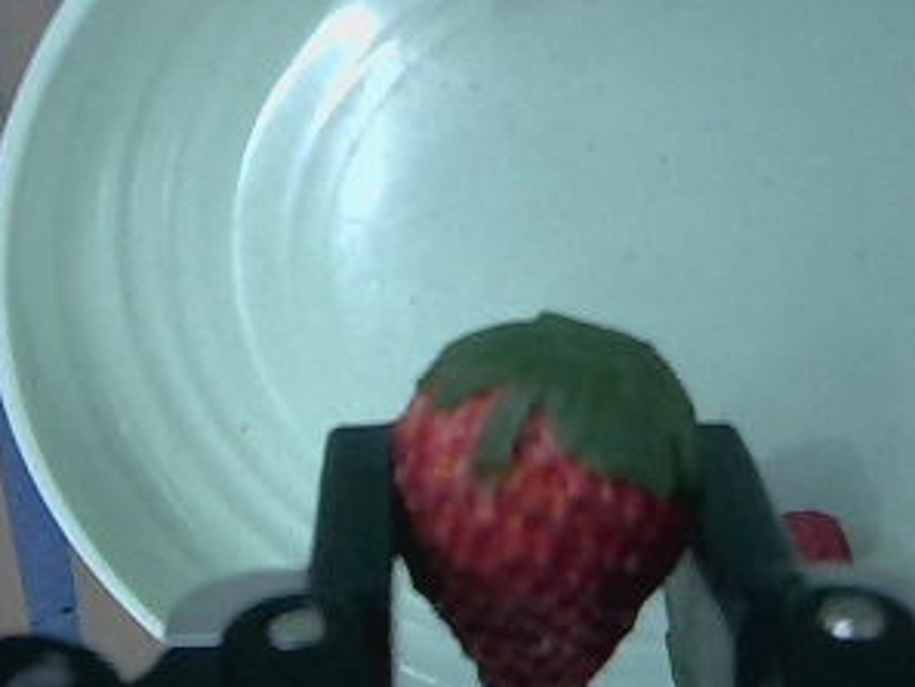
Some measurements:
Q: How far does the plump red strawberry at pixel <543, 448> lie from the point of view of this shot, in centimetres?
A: Approximately 13.6 centimetres
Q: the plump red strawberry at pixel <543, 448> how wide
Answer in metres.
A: Approximately 0.030 metres
